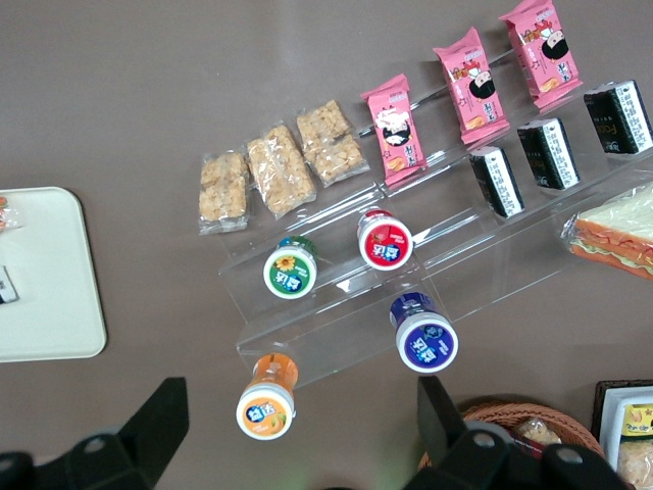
the green gum at x=290, y=272 width estimate: 5.6 cm
the red-lidded bottle at x=385, y=242_width: 5.6 cm
